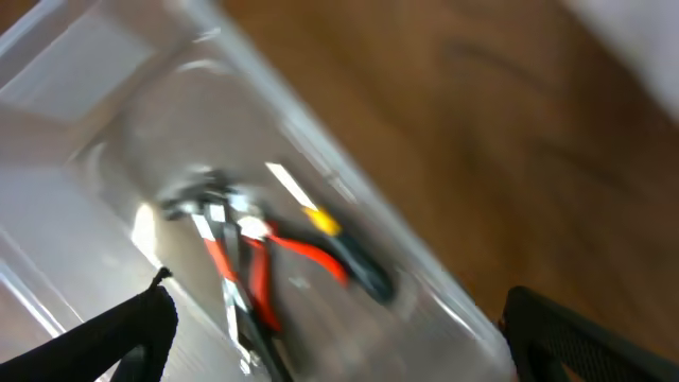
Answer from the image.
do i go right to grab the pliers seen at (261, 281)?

nope

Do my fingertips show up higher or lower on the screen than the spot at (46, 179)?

lower

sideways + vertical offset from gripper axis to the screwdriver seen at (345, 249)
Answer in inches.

right: 0.2in; down: 3.4in

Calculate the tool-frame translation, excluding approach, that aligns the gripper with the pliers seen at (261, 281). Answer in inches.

left: 2.5in; down: 4.6in

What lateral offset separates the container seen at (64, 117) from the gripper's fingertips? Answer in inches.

left: 8.1in

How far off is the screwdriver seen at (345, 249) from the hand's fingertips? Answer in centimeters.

17.8cm

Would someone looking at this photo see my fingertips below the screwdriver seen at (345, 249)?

yep

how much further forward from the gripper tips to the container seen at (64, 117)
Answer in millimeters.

182mm

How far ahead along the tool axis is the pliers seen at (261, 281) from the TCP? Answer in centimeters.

15.5cm

